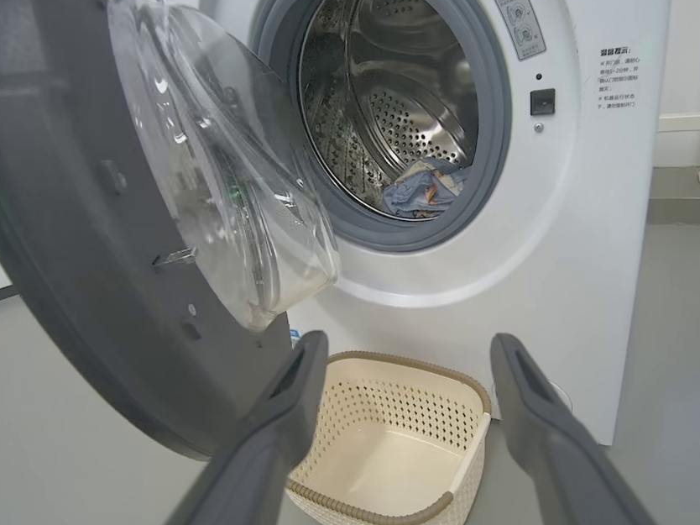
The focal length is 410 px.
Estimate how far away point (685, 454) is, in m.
0.508
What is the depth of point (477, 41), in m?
0.360
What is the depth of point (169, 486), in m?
0.626
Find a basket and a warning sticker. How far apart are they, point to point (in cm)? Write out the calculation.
Basket: at (383, 481), depth ≈ 56.8 cm
Warning sticker: at (619, 65), depth ≈ 31.2 cm
Offset across the image ≈ 48.5 cm
Depth offset = 56.8 − 31.2 = 25.6 cm
Straight-line distance = √(offset across the image² + depth offset²) = √(48.5² + 25.6²) = 54.8 cm
